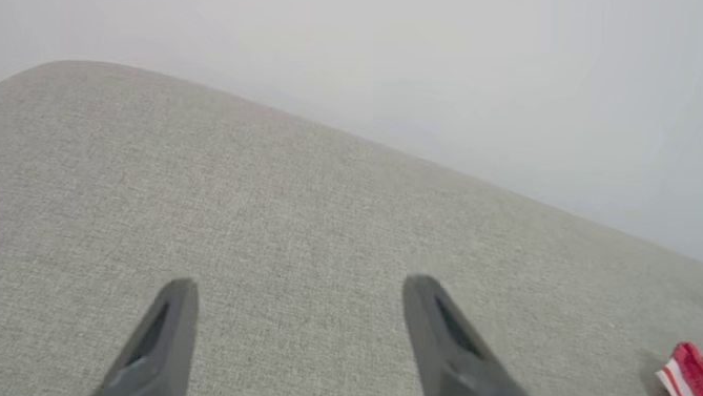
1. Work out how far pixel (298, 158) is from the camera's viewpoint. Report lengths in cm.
About 38.2 centimetres from the camera.
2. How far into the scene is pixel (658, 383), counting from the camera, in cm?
Its depth is about 29.5 centimetres.
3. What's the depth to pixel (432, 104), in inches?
22.8 inches.
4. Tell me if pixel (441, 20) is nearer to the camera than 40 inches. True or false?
True.
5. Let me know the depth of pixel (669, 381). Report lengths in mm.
Roughly 284 millimetres.
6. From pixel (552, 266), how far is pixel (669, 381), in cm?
Estimated: 9.3 centimetres.
